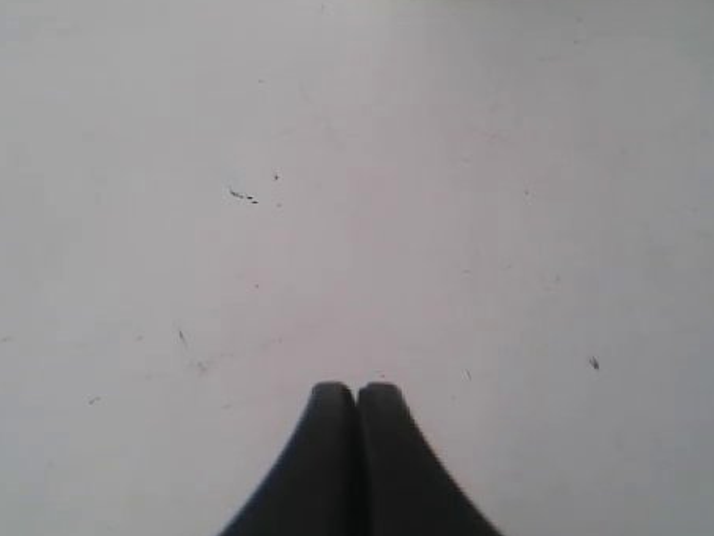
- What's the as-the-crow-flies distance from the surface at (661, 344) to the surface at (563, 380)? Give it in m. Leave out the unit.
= 0.037
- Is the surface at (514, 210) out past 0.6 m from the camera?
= nope
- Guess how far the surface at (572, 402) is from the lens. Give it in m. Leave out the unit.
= 0.247
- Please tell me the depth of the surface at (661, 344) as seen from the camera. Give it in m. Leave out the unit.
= 0.261
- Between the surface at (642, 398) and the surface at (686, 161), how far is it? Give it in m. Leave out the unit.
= 0.121
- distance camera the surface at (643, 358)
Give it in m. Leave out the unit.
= 0.257
